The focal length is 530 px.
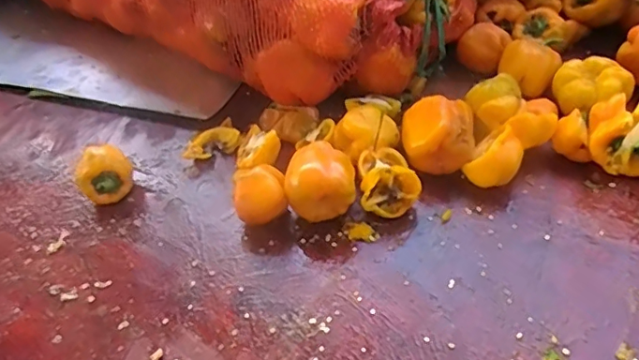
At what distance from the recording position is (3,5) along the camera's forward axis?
897mm

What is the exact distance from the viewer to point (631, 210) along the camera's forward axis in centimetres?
51.2

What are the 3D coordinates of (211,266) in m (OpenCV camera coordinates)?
(-0.105, 0.084, 0.513)

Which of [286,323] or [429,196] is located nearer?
[286,323]

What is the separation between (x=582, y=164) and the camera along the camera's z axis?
0.557 m

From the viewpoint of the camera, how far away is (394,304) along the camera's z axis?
465mm

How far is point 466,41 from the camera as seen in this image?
67.3 cm

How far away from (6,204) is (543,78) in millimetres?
629

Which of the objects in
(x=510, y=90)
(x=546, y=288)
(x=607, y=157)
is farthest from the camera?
(x=510, y=90)

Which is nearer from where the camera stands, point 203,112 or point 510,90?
point 510,90

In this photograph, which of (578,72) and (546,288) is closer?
(546,288)

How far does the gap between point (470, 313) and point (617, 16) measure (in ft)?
1.546

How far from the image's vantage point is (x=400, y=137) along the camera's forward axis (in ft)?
1.873

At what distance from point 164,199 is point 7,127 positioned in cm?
27.9

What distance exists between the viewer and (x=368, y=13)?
22.52 inches

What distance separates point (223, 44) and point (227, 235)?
23.5 centimetres

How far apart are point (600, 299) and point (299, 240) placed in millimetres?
271

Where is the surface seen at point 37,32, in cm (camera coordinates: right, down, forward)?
(-45.3, -23.7, 85.3)

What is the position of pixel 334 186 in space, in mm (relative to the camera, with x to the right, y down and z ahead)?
(15, 6, 499)

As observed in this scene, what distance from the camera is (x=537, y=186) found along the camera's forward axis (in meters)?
0.545

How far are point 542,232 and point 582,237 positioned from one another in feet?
0.114

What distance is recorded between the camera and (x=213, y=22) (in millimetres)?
630

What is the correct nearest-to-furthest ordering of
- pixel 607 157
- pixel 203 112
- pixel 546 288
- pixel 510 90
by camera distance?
1. pixel 546 288
2. pixel 607 157
3. pixel 510 90
4. pixel 203 112
